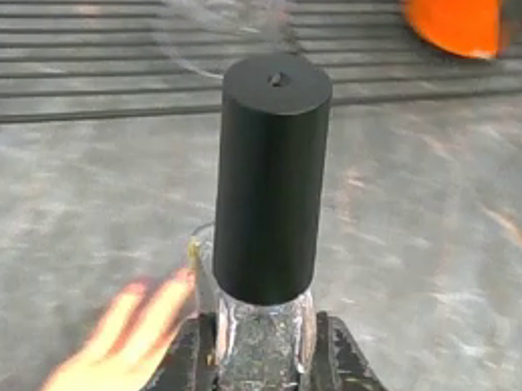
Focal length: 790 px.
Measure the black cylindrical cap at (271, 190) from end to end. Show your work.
Real span ≈ 3.6 cm
Endpoints: (265, 305), (279, 56)
Span in pixels = √((279 − 265)² + (305 − 56)²) = 249 px
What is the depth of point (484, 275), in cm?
50.5
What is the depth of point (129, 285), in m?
0.445
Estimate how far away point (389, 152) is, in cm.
54.0
